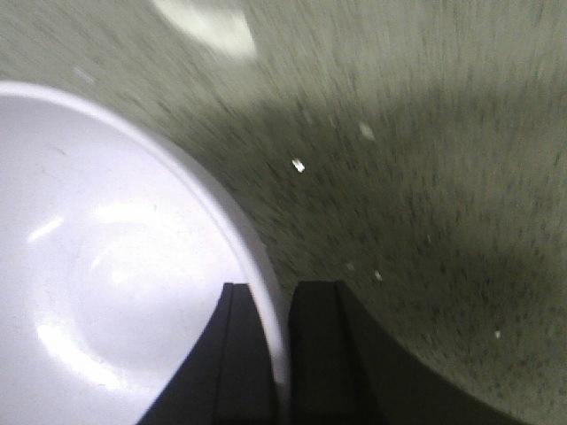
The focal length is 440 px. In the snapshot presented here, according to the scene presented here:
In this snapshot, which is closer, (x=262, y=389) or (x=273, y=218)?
(x=262, y=389)

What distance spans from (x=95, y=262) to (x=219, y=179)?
83 mm

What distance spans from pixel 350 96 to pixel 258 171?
0.061 meters

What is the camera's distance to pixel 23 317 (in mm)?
161

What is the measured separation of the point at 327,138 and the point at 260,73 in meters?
0.049

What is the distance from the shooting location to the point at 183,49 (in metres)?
0.236

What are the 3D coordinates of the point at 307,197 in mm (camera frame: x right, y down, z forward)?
(12, 0, 221)

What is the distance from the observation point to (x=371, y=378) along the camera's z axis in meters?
0.073

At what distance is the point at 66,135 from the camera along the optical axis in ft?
0.428

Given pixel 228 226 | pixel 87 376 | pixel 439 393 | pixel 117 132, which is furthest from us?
pixel 87 376

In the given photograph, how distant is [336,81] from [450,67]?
0.057 m

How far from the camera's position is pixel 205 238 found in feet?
0.475

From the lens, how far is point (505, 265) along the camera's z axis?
8.18 inches

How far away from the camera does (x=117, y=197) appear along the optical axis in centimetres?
14.9

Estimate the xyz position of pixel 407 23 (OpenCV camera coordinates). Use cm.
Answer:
(6.2, -8.8, 22.6)

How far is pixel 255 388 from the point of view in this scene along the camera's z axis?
0.073 metres

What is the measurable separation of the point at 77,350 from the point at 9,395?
0.082ft

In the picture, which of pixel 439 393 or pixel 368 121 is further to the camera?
pixel 368 121

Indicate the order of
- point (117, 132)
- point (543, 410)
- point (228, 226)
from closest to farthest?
1. point (228, 226)
2. point (117, 132)
3. point (543, 410)

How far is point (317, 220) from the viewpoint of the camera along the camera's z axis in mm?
219

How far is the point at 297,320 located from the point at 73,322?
10.6cm

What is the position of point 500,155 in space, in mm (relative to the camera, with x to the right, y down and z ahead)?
(104, -20, 214)

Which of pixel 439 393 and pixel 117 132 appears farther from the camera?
pixel 117 132
